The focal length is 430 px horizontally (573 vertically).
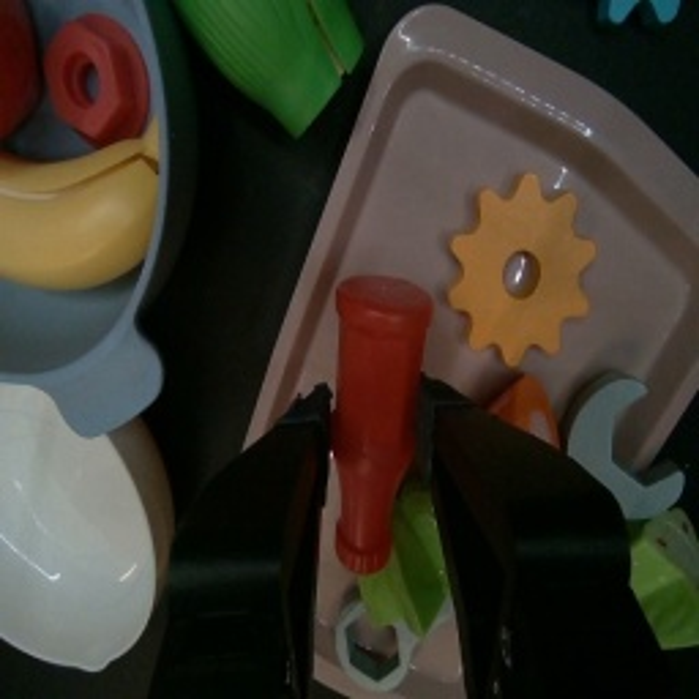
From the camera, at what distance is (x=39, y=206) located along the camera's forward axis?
0.494ft

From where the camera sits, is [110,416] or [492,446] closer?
[492,446]

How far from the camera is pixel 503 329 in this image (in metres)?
0.173

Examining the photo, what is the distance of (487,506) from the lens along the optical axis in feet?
0.278

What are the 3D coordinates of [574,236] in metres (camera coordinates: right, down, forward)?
(0.086, -0.033, 0.163)

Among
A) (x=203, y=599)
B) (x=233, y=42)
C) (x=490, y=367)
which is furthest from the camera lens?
(x=490, y=367)

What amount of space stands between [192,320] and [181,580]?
5.26 inches

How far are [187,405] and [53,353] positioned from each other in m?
0.061

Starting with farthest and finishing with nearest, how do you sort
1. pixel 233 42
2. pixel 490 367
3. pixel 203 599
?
pixel 490 367 → pixel 233 42 → pixel 203 599

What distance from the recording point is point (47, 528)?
0.724 feet

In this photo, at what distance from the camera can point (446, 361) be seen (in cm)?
18.3

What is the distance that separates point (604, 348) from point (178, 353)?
0.186 m

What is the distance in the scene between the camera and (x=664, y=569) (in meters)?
0.174

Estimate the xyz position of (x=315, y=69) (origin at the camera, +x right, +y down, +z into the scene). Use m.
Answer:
(-0.011, -0.068, 0.137)

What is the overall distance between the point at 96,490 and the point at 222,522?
0.179 m

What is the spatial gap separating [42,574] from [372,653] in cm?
17.6

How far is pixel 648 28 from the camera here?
5.87 inches

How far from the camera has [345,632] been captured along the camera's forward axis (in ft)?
0.701

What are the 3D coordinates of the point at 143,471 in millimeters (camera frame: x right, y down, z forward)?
(-87, 38, 181)

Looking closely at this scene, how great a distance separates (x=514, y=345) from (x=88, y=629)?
23.6 cm

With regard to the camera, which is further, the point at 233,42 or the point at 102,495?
the point at 102,495

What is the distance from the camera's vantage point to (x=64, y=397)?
14.8cm
